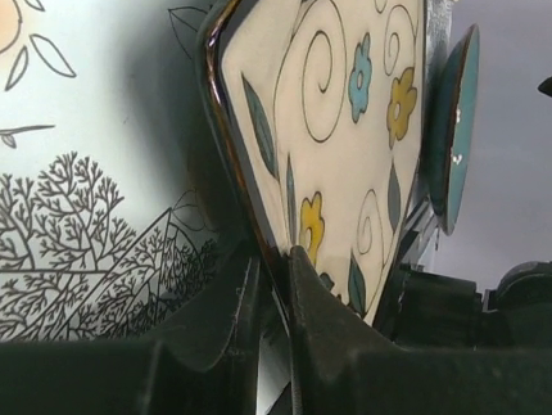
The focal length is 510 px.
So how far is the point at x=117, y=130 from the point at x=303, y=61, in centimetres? They're about 6.7 cm apart.
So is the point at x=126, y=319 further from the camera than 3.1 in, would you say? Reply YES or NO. YES
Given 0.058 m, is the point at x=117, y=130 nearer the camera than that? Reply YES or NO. NO
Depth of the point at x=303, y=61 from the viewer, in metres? It's about 0.148 m away.
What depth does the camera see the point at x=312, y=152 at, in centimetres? That's 16.7 cm.
